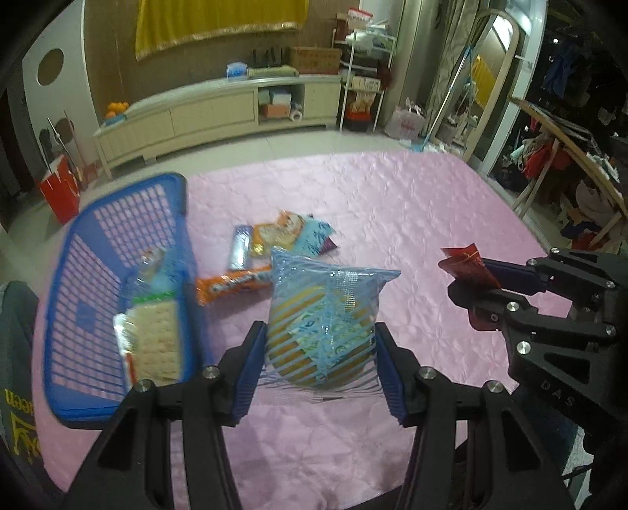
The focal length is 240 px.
Depth reading at the spot at <362, 257>? Use inches.
13.0
Find the depth of the spot at <116, 337>. Use inches.
8.0
Where along the depth axis is the spot at <295, 72>, counting from the camera? Use inches.
45.4
Nearer to camera: the spot at <373, 96>, or the spot at <440, 143>?
spot at <373, 96>
Need the farther of the spot at <425, 277> and the spot at <399, 402> from the camera.
spot at <425, 277>
Could you tell me how far apart the spot at <116, 337> and the spot at <425, 277> really are? Use inches.
16.4
